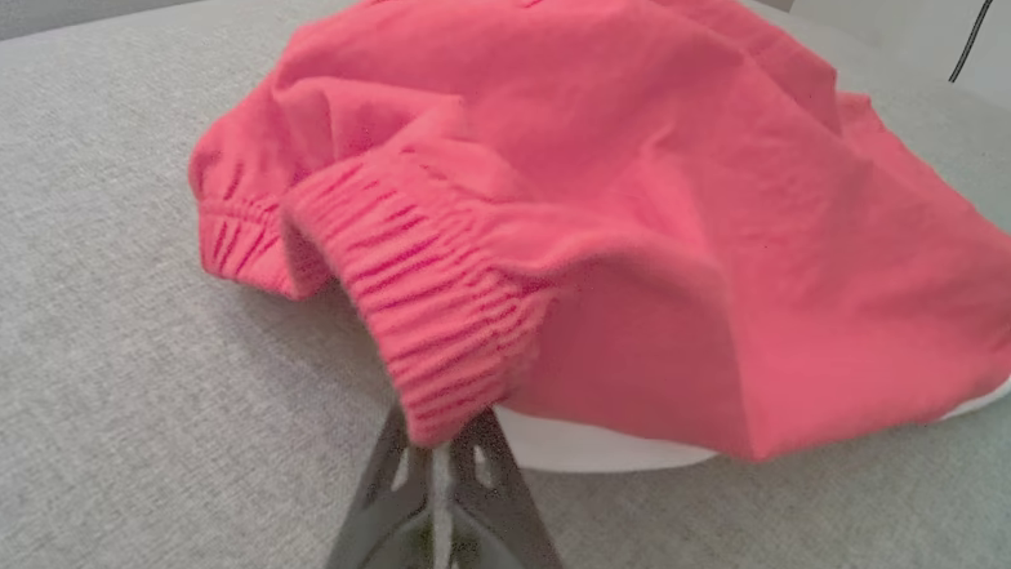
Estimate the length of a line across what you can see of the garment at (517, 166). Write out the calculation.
True size ~ 16.2 cm
Edge pixels: (334, 15), (846, 438)
Size in the image = sqrt((846 - 334)**2 + (438 - 15)**2) = 664 px
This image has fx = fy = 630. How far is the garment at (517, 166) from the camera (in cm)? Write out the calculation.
Distance from the camera = focal length * true size / size in the image = 630 * 16.2 / 664 = 15.4 cm
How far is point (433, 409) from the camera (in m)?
0.085
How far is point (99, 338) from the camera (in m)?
0.151
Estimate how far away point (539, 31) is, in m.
0.145
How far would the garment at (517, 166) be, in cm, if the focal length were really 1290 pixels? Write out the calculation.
Distance from the camera = focal length * true size / size in the image = 1290 * 16.2 / 664 = 31.5 cm
